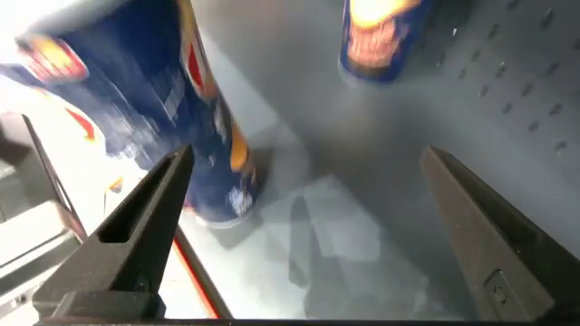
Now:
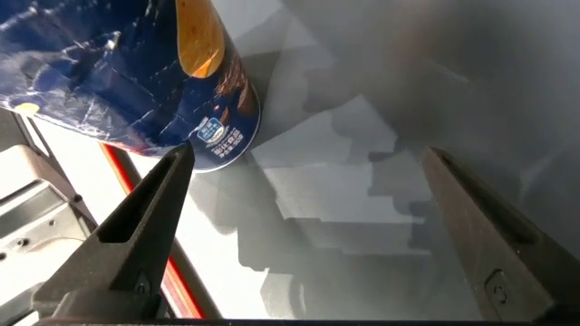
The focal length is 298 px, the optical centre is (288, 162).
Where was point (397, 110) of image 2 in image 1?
[352, 184]
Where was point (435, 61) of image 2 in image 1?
[375, 153]
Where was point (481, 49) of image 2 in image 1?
[402, 146]
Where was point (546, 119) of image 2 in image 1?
hidden
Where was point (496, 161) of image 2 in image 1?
[416, 217]
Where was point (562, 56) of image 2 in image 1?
[450, 151]
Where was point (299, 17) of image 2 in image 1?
[288, 125]
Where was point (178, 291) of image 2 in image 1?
[205, 312]
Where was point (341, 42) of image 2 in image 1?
[315, 141]
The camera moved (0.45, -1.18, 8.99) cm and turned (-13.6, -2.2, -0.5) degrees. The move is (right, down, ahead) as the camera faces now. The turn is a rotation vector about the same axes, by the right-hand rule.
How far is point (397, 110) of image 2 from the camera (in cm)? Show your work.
In image 1: (352, 184)
Lens distortion: small
Corrected for the turn = (352, 184) rotated by (13.6, 2.2, 0.5) degrees = (365, 113)
Parallax in x = 365 - 397 = -32 px
Pixels from centre = 365 - 288 = 77 px
Depth = (focal length * move right - pixels from centre * move ahead) / parallax = (298 * 0.45 - 77 * 8.99) / (-32) = (134.1 - 692.23) / (-32) = -558.13 / (-32) = 17.4 cm
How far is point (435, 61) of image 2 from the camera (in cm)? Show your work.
In image 1: (375, 153)
Lens distortion: small
Corrected for the turn = (375, 153) rotated by (13.6, 2.2, 0.5) degrees = (391, 81)
Parallax in x = 391 - 435 = -44 px
Pixels from centre = 391 - 288 = 103 px
Depth = (focal length * move right - pixels from centre * move ahead) / parallax = (298 * 0.45 - 103 * 8.99) / (-44) = (134.1 - 925.97) / (-44) = -791.87 / (-44) = 18.0 cm
